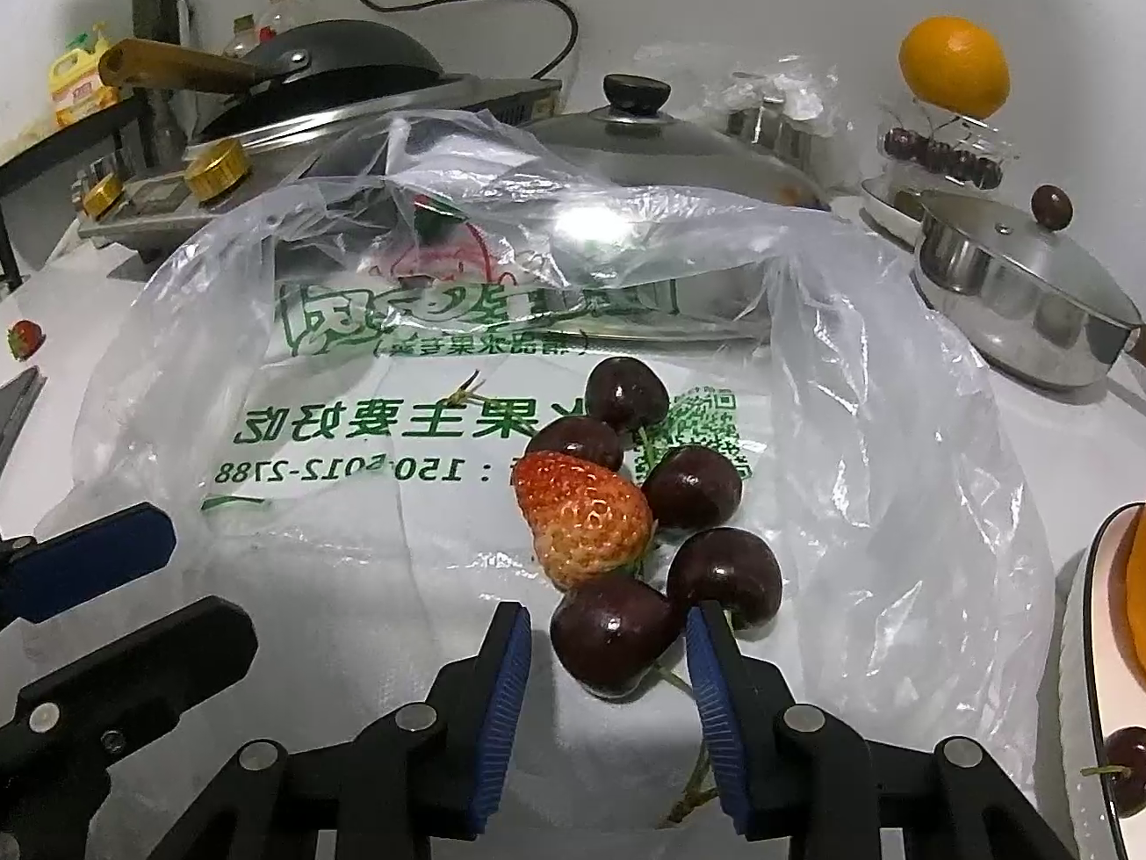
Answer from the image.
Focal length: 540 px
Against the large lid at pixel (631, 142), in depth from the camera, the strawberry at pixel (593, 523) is closer.
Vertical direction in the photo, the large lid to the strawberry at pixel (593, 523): down.
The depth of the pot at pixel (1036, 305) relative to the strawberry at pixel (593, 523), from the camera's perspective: farther.
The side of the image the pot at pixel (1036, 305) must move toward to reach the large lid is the left.
